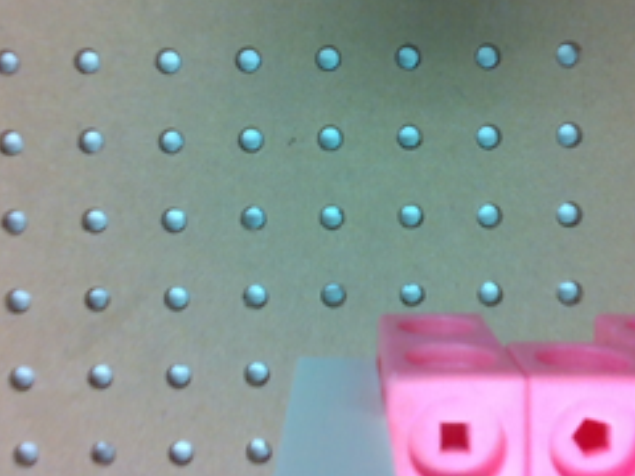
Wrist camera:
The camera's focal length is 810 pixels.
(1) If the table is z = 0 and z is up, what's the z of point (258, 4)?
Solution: About 0mm.
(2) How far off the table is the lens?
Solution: About 258mm.
